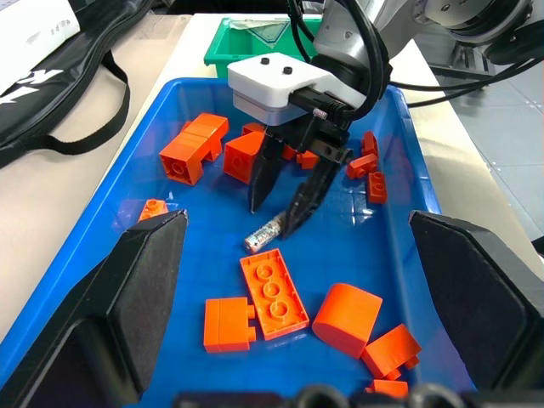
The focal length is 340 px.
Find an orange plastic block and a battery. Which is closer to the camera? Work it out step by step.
Orange plastic block: at (282, 314), depth: about 21.0 cm
Battery: at (267, 233), depth: about 25.3 cm
Comparison: 21.0 < 25.3
Closer to the camera: orange plastic block
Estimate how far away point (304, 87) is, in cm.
19.2
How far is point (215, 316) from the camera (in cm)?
20.5
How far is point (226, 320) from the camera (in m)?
0.204
